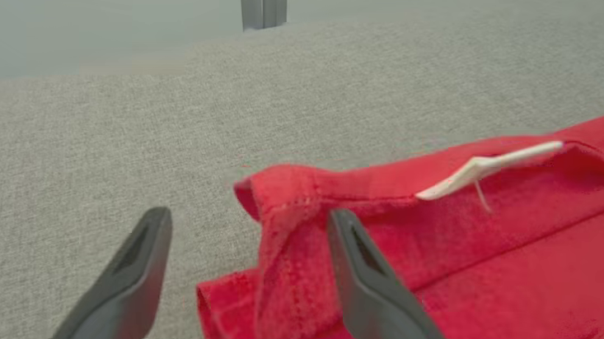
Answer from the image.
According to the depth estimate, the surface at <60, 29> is 54.1 cm from the camera.
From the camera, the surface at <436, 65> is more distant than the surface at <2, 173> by 9.4 cm.
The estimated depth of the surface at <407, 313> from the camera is 7.6 cm.
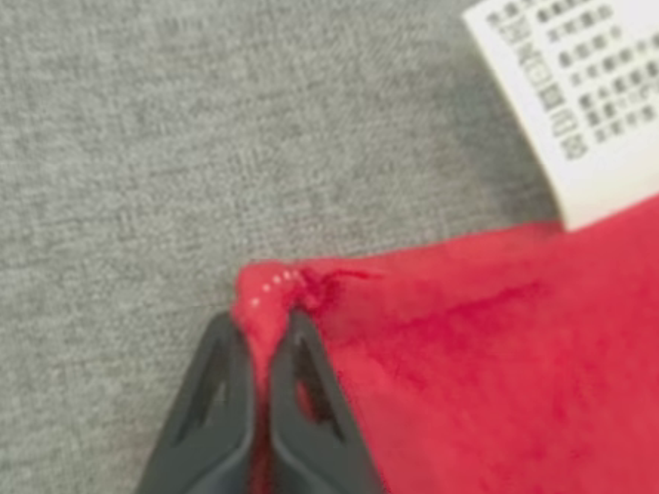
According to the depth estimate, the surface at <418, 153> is 10.7 cm from the camera.
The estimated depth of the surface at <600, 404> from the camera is 9.5 cm.
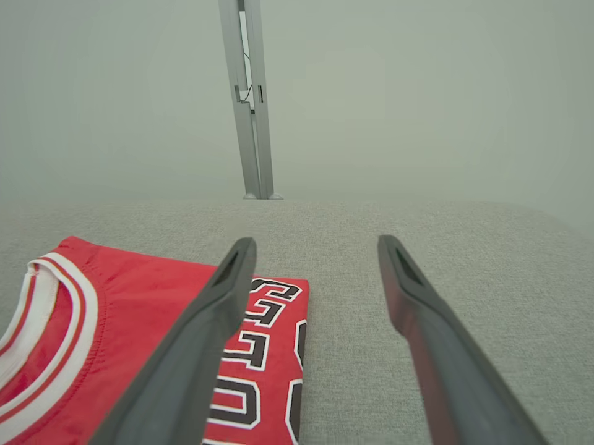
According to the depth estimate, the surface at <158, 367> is 6.3 cm from the camera.
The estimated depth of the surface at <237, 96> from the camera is 69.1 cm.
